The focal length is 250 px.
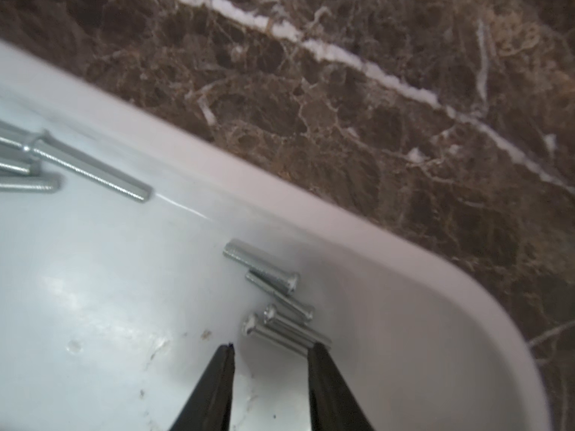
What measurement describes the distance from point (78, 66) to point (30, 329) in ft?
0.316

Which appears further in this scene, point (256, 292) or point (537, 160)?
point (537, 160)

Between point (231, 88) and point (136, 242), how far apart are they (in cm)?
7.0

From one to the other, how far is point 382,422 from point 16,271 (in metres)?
0.166

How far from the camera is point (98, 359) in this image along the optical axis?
0.312 feet

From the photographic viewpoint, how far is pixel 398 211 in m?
0.121

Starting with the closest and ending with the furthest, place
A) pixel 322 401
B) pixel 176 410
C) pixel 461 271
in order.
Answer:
pixel 322 401 < pixel 176 410 < pixel 461 271

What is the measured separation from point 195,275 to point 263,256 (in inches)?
1.13

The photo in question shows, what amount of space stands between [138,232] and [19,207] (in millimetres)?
43

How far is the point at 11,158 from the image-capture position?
84mm

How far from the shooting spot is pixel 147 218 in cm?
9.6

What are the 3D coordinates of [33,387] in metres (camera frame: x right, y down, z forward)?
(-0.099, 0.063, 0.091)

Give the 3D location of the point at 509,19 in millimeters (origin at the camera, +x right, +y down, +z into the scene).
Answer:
(103, -86, 128)

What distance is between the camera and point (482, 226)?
130mm

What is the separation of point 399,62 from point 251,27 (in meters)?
0.066

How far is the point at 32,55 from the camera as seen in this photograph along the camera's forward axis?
0.288 ft

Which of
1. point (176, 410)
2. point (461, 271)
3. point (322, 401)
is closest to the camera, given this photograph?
point (322, 401)

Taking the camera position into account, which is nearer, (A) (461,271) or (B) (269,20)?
(B) (269,20)

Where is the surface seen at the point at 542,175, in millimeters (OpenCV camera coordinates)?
(125, -19, 136)

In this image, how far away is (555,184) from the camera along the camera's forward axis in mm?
138

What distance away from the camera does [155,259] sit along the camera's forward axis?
97 millimetres

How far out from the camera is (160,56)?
9.7 centimetres
